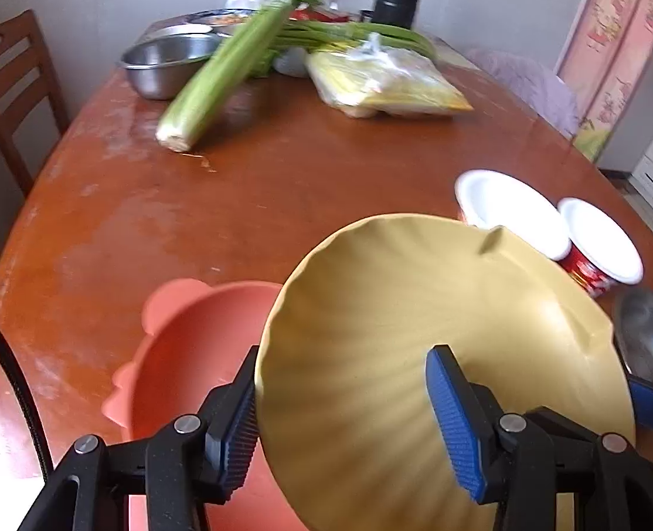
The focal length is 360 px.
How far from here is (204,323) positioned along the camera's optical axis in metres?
0.209

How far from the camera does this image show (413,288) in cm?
14.6

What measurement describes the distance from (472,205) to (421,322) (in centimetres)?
17.3

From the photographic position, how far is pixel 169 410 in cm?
17.9

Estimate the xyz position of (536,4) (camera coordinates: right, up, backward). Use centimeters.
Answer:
(85.6, 109.8, -101.8)

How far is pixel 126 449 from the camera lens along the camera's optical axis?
7.1 cm

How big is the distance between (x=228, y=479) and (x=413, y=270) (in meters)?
0.108

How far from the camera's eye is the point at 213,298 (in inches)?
8.31

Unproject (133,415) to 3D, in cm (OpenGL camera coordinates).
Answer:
(-10.2, -7.8, -15.8)

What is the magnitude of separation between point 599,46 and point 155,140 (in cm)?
204.9

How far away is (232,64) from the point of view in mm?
351

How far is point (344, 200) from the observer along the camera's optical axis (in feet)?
1.076

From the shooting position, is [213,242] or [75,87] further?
[75,87]

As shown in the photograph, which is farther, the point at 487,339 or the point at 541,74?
the point at 541,74

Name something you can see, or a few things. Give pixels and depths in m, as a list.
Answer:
- pink plastic bowl [182,355]: 0.197 m

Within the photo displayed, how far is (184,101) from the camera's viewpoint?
1.090 ft

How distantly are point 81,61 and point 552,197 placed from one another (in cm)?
130.0

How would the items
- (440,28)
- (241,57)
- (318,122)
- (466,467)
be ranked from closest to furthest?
(466,467)
(241,57)
(318,122)
(440,28)
